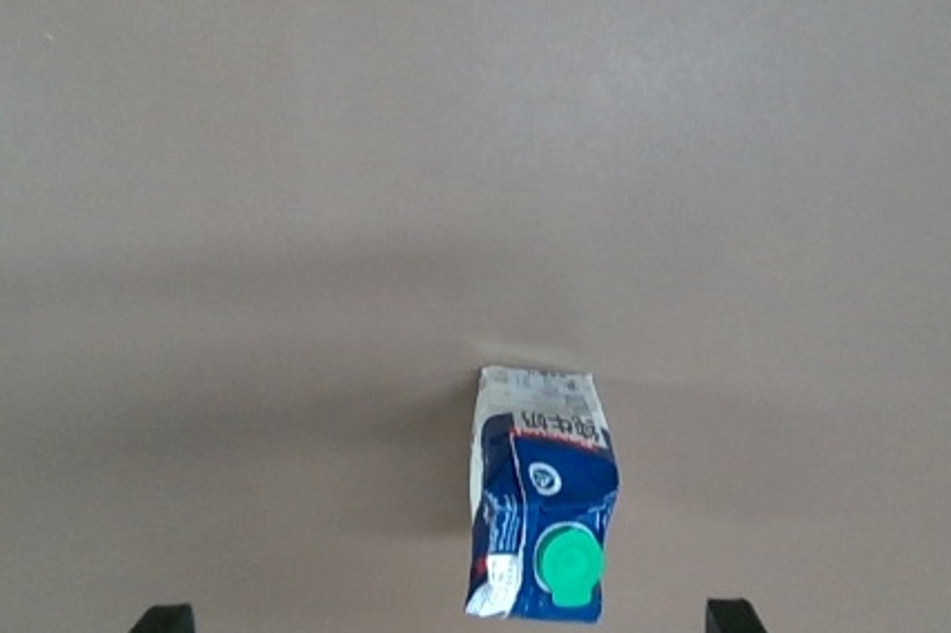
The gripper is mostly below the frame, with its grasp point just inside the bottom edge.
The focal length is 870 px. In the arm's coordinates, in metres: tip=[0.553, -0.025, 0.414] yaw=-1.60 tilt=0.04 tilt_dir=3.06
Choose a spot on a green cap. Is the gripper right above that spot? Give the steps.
Green cap: pixel (571, 553)
Spot straight below the gripper: (487, 293)
Error right in the image ~ 0.041 m
Error up in the image ~ -0.094 m
Image right, in the arm's axes = (cos(yaw), sin(yaw)) = (cos(-1.60), sin(-1.60)) = (-0.029, -1.000)
Image up, in the arm's axes = (-sin(yaw), cos(yaw)) = (1.000, -0.029)
Move = error right * image right + error up * image up = 0.041 * (-0.029, -1.000) + (-0.094) * (1.000, -0.029) = (-0.095, -0.038) m
Target = tip + move = (0.553, -0.025) + (-0.095, -0.038) = (0.458, -0.063) m
Length of the move = sqrt((-0.095)**2 + (-0.038)**2) = 0.102 m
Lined up (within 0.02 m)? 0.102 >= 0.02, so no
